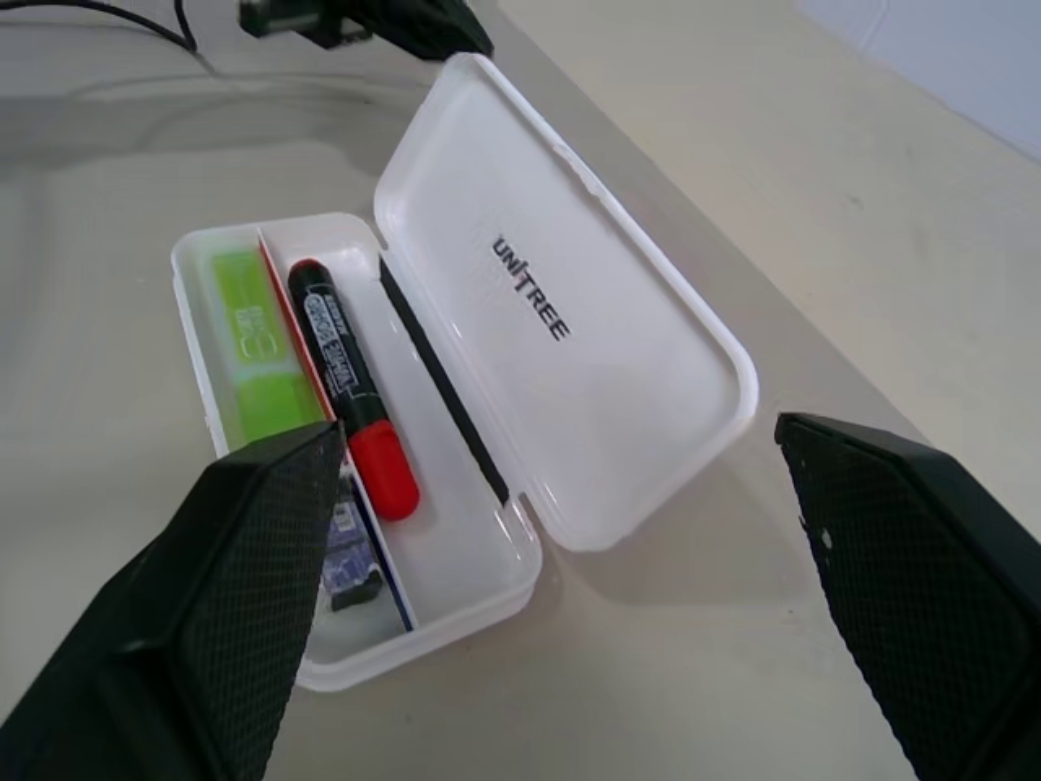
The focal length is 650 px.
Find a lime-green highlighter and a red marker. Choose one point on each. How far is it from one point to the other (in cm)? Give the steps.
Lime-green highlighter: pixel (277, 399), depth ≈ 23.9 cm
Red marker: pixel (374, 443), depth ≈ 22.7 cm
Gap across the image ≈ 4.2 cm
Depth gap = 23.9 - 22.7 = 1.2 cm
Straight-line distance = sqrt(gap across the image^2 + depth gap^2) = sqrt(4.2^2 + 1.2^2) = 4.4 cm
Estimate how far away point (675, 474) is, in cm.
18.6
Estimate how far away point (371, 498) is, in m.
0.222
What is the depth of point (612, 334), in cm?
20.6
